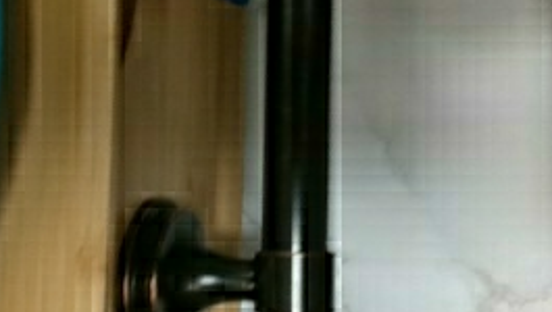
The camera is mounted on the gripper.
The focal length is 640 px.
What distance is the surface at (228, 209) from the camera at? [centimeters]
approx. 27.5 cm
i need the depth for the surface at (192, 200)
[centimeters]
approx. 24.1 cm
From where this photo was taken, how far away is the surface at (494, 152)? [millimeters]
approx. 267 mm
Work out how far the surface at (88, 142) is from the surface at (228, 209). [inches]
approx. 4.5 in
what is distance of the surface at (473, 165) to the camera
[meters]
approx. 0.269 m
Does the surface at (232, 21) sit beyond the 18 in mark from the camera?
no
